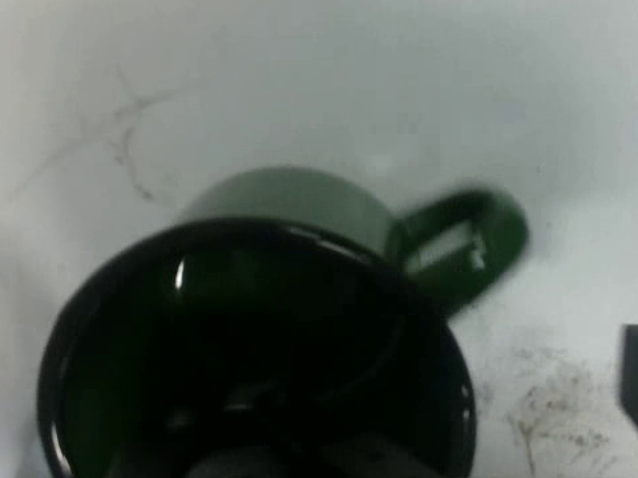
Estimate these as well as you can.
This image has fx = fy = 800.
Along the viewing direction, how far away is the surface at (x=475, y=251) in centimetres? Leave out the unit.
23.7
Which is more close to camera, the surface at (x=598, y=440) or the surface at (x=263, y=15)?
surface at (x=263, y=15)
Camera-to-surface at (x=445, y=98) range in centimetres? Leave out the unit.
23.5
